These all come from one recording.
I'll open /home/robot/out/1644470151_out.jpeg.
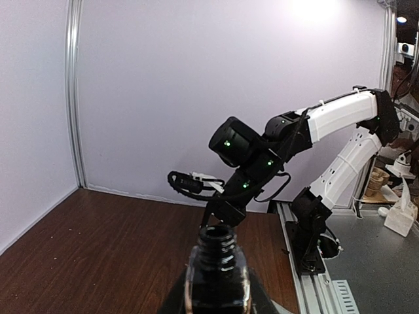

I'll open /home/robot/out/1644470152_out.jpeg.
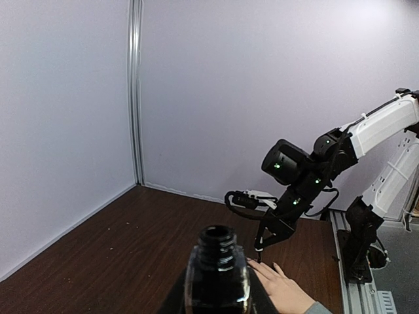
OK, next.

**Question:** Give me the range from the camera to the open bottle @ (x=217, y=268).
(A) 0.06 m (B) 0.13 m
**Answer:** A

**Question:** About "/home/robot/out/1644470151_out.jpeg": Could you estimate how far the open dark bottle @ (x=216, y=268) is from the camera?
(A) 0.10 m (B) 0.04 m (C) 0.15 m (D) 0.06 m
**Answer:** D

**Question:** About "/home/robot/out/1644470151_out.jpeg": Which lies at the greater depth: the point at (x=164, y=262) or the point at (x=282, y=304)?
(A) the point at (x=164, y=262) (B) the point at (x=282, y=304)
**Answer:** A

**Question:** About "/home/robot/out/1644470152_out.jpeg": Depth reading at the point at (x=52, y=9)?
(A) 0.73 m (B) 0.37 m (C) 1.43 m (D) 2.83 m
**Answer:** B

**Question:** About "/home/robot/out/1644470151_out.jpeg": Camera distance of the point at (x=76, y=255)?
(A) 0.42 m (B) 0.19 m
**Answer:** A

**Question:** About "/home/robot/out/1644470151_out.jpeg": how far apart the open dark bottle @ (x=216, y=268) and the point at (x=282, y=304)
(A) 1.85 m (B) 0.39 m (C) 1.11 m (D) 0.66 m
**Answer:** B

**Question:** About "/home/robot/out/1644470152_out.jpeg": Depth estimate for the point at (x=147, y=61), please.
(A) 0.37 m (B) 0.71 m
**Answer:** B

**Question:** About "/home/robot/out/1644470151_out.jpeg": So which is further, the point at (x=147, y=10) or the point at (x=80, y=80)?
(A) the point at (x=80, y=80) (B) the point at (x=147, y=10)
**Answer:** A

